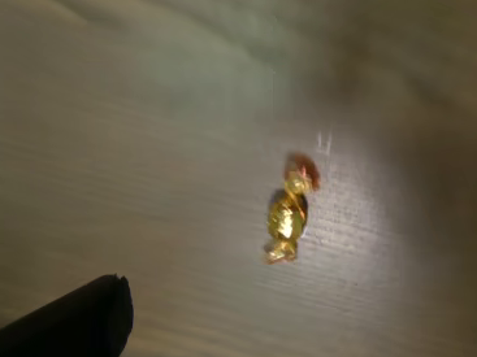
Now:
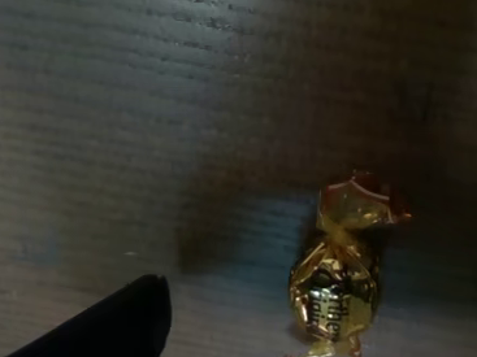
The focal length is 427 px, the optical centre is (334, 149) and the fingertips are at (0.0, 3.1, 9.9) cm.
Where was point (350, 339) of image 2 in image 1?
[295, 240]
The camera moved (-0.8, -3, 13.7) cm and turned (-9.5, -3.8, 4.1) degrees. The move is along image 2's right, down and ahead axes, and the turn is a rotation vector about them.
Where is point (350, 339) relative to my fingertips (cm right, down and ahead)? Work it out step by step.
Match in image 1: (295, 240)
Lens distortion: small
With the camera's turn undone = (295, 240) rotated by (9.5, 3.8, -4.1) degrees = (328, 169)
Parallax in y = 169 - 339 = -170 px
Pixels from centre = 169 - 149 = 20 px
Depth = (focal length * move down - pixels from centre * move ahead) / parallax = (427 * (-3) - 20 * 13.7) / (-170) = (-1281 - 274) / (-170) = -1555 / (-170) = 9.1 cm
Right of the camera = (x - centre x) * depth / focal length = (350 - 334) * 9.1 / 427 = 0.3 cm
Down from the camera = (y - centre y) * depth / focal length = (339 - 149) * 9.1 / 427 = 4.0 cm
From the fingertips = (right, down, depth) - fingertips = (0.3, 4.0, 9.1) - (0.0, 3.1, 9.9) = (0.3, 0.9, -0.8) cm
Would the fingertips close on that exact spot? yes
